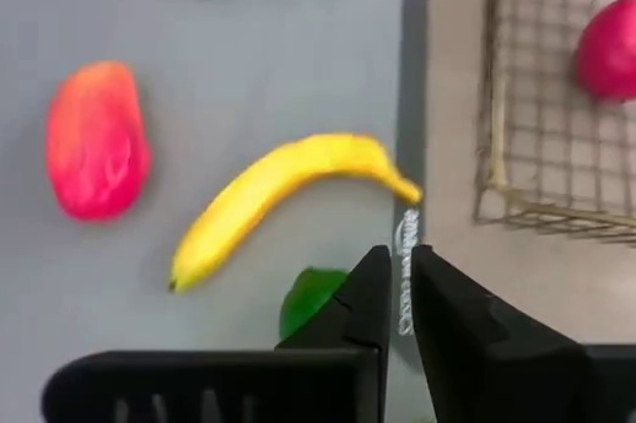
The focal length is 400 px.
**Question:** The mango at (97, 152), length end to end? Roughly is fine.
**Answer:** 109 mm

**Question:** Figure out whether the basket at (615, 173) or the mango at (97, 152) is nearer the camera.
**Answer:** The mango

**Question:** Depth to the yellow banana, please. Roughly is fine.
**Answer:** 292 mm

